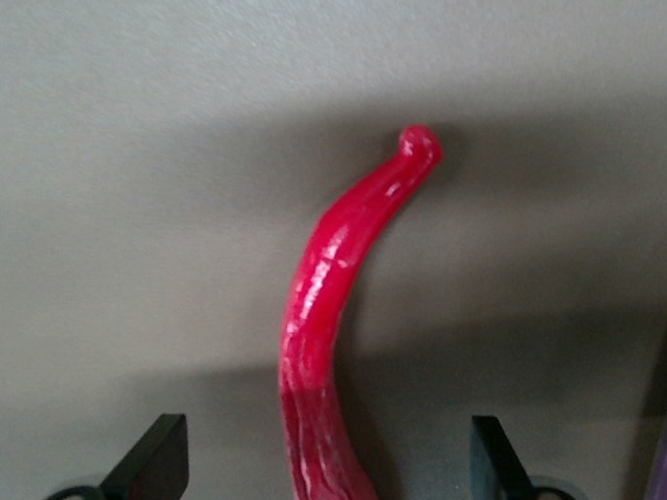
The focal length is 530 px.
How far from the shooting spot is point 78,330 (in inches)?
6.81

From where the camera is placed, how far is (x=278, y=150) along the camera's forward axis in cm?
14.9

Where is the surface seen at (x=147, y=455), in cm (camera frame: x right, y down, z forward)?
(-4.5, 5.0, 13.1)

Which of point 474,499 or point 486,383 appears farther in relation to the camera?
point 486,383

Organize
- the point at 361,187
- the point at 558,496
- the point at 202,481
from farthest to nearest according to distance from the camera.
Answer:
1. the point at 202,481
2. the point at 361,187
3. the point at 558,496

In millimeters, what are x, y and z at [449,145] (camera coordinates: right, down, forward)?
(32, -29, 143)

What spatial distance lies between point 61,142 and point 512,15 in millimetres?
129

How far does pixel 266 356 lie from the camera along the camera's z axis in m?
0.170

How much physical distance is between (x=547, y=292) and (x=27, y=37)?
163 mm

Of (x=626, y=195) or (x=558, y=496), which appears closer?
(x=558, y=496)

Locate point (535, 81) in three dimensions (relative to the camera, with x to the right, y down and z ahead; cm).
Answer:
(5.4, -4.5, 13.6)

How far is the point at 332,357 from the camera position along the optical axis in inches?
6.05

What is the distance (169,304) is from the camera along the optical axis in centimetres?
16.7

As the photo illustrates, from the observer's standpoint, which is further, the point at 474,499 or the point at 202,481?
the point at 202,481

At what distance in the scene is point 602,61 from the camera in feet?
0.435

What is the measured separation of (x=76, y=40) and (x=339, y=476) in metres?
0.144

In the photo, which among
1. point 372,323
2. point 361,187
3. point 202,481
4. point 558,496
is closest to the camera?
point 558,496

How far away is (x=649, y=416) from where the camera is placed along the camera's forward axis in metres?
0.163

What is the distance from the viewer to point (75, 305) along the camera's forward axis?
170mm

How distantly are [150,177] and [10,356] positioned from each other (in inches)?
3.16

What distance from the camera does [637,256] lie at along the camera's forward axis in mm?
148

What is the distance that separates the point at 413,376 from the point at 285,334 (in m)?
0.045

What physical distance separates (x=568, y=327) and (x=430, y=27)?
0.096 m
